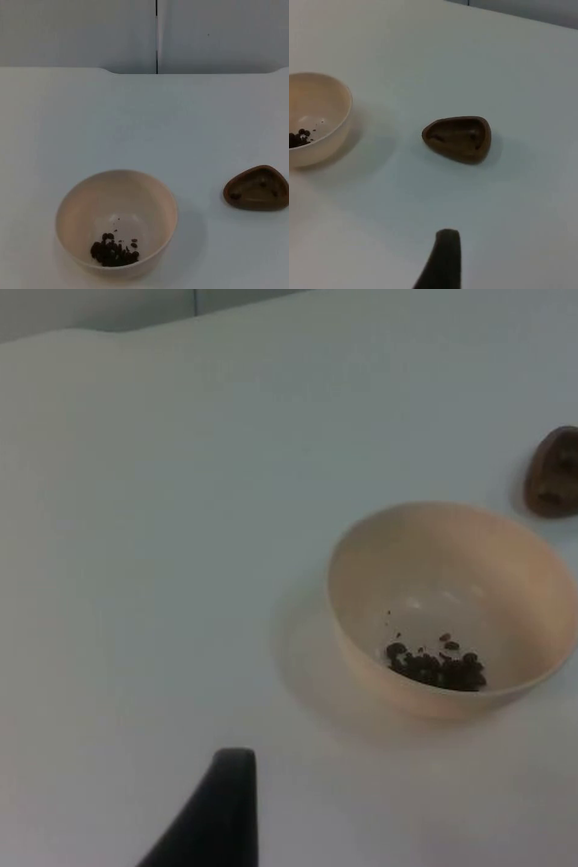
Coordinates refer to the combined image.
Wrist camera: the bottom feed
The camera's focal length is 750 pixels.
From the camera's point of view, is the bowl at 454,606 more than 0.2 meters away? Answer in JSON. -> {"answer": true}
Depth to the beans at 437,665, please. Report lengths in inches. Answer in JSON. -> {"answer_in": 18.8}
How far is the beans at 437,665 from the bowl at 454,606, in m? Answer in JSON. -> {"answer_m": 0.052}
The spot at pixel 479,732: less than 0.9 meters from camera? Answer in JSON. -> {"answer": true}
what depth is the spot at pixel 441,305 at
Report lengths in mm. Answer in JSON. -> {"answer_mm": 789}
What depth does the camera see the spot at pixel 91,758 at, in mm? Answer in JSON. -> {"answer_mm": 430}
